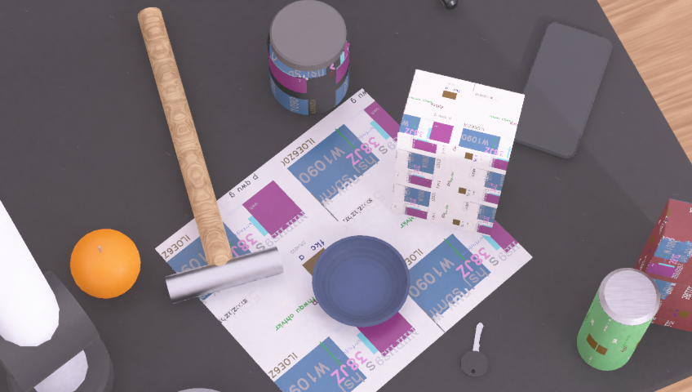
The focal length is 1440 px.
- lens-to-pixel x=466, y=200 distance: 1.35 meters
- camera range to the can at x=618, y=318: 1.24 meters
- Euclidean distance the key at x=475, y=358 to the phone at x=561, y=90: 0.30 meters
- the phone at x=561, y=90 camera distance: 1.47 meters
